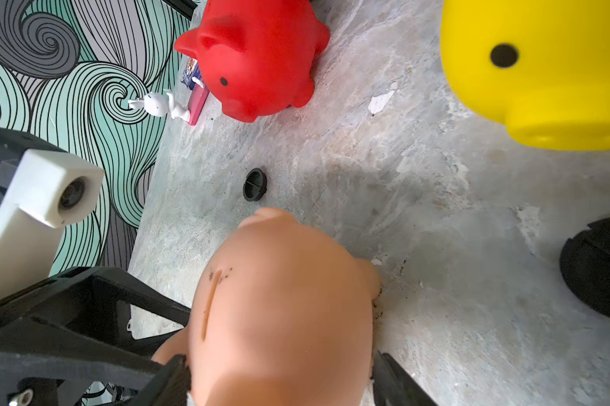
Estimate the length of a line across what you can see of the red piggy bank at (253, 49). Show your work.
True size ≈ 10.6 cm
Edge pixels: (207, 85), (311, 6)
Size in the image = sqrt((311 - 207)^2 + (85 - 6)^2) = 131 px
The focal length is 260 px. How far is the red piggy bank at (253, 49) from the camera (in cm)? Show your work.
Depth = focal length * true size / size in the image = 260 * 10.6 / 131 = 21.0 cm
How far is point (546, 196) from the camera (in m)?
0.123
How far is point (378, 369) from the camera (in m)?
0.086
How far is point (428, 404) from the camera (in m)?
0.068
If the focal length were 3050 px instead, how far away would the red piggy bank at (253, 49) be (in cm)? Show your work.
Depth = focal length * true size / size in the image = 3050 * 10.6 / 131 = 246.8 cm
